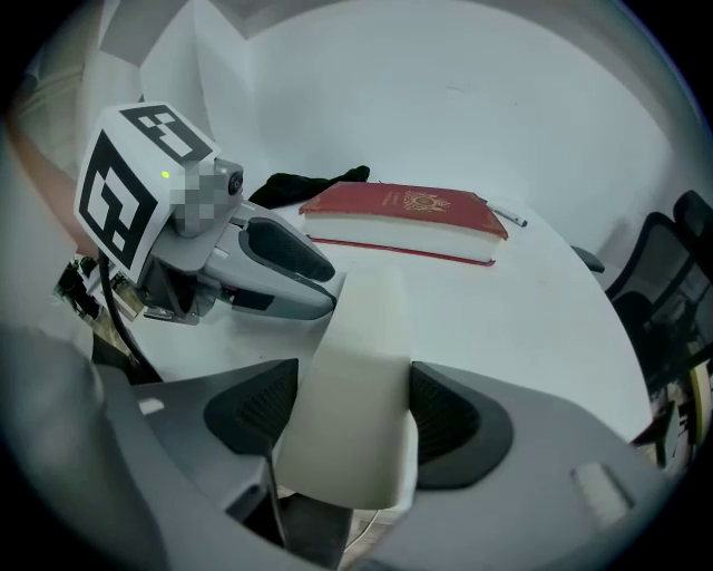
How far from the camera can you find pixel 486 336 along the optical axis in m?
0.124

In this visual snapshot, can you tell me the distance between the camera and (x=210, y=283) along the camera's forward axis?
0.288 feet

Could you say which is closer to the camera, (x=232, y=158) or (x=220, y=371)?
(x=220, y=371)

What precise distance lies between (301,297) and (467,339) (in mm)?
139

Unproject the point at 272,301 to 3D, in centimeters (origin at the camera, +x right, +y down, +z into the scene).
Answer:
(-5.5, 1.3, 10.4)

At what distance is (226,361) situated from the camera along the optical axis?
0.119 m

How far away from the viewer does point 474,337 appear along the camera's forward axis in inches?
4.93

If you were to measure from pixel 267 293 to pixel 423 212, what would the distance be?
193 mm

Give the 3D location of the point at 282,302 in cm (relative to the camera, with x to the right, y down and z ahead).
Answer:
(-4.9, 1.4, 10.7)

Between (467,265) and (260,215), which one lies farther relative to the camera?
(467,265)

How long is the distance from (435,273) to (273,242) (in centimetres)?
17.4

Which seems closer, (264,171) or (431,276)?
(431,276)

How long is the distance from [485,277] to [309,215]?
23.8cm

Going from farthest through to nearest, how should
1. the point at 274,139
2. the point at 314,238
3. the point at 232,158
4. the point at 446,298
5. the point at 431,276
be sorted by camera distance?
the point at 274,139, the point at 232,158, the point at 314,238, the point at 431,276, the point at 446,298

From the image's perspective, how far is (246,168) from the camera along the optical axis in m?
0.387

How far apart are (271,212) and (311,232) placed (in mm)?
92

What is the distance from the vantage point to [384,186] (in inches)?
11.31

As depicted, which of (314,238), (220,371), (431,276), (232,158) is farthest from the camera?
(232,158)

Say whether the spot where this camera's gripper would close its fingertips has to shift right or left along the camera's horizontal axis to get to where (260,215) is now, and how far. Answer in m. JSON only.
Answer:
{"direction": "left", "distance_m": 0.078}

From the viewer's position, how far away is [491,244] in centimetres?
16.7

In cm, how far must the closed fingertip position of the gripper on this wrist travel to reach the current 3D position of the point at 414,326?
6.9

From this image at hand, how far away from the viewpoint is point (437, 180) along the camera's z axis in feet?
1.325

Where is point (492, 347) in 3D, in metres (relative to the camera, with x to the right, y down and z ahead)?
(0.118, 0.056, 0.116)

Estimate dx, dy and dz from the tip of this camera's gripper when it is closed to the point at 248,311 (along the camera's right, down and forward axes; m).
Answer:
(-0.068, -0.032, 0.000)

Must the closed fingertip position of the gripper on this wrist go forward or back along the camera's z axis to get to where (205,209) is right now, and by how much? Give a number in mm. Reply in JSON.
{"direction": "back", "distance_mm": 28}

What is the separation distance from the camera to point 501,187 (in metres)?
0.355

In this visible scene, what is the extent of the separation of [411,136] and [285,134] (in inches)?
14.33
